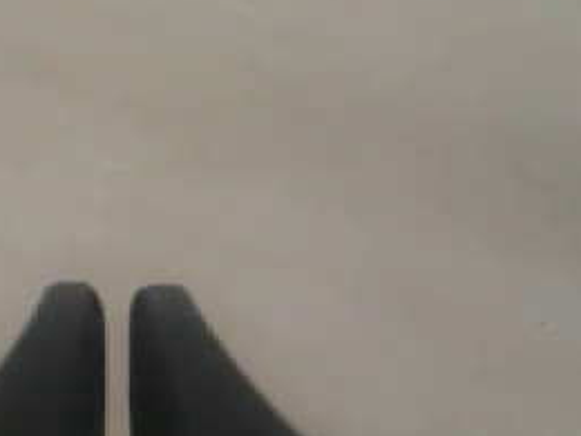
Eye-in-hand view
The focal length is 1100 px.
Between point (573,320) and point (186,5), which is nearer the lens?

point (573,320)

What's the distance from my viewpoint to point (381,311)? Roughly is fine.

~320 mm

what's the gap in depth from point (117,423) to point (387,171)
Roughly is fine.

~101 mm

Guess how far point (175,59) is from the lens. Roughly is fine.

~381 mm

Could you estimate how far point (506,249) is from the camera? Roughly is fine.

~358 mm

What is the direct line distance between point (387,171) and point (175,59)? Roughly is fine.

~82 mm

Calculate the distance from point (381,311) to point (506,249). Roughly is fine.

~58 mm

